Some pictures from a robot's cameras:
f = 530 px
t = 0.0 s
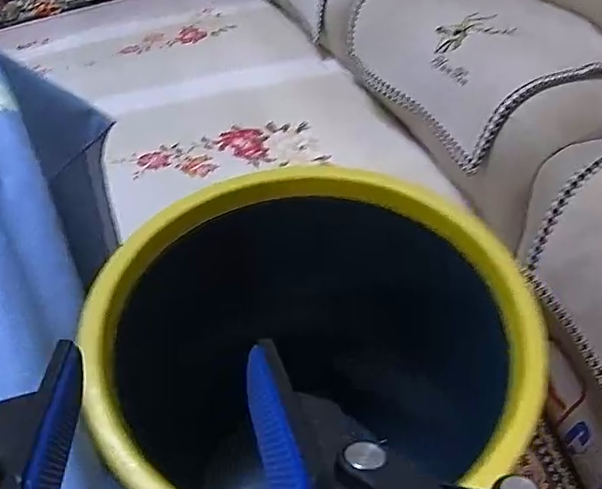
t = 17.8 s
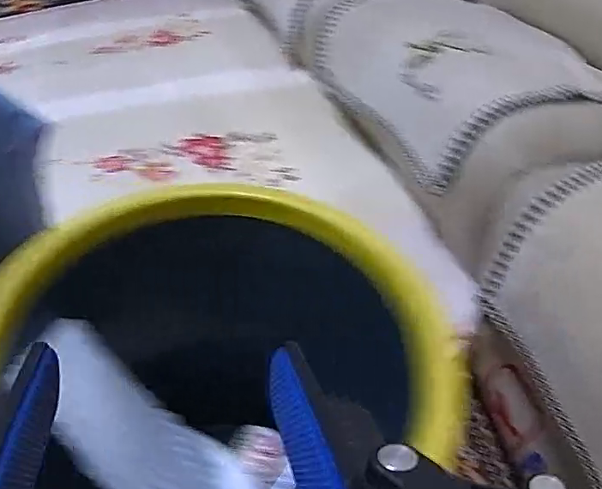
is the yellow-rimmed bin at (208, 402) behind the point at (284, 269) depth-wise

yes

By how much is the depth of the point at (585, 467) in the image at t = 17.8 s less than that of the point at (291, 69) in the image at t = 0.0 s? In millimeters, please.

884 millimeters

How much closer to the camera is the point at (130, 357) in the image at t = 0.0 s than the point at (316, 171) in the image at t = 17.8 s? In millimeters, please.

866 millimeters

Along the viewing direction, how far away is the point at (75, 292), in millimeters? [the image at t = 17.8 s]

around 283 millimeters

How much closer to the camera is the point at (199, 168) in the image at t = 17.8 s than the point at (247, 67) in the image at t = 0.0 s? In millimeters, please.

364 millimeters

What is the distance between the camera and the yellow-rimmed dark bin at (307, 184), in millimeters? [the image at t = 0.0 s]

around 330 millimeters

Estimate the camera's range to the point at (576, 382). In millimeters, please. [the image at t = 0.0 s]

around 781 millimeters

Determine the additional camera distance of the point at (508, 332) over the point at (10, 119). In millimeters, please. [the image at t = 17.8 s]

around 355 millimeters

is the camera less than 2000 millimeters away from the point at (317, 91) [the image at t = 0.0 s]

yes

